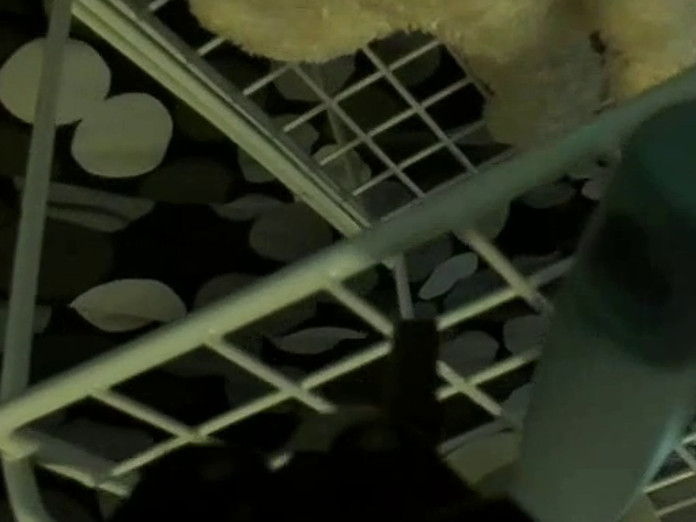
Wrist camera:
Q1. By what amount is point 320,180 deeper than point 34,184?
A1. With point 34,184 set to zero depth, point 320,180 sits at 6.2in.

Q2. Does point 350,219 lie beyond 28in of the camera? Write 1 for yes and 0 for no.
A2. 0

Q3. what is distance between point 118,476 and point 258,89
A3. Point 118,476 and point 258,89 sit about 8.9in from each other.

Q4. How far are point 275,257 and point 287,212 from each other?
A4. The distance of point 275,257 from point 287,212 is about 2.0in.

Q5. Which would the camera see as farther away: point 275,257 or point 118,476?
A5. Of point 275,257 and point 118,476, the more distant from the viewpoint is point 275,257.

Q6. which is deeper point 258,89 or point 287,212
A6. Comparing point 258,89 with point 287,212, the object at greater depth is point 287,212.

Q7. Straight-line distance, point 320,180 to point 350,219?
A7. The straight-line distance between point 320,180 and point 350,219 is 1.4in.

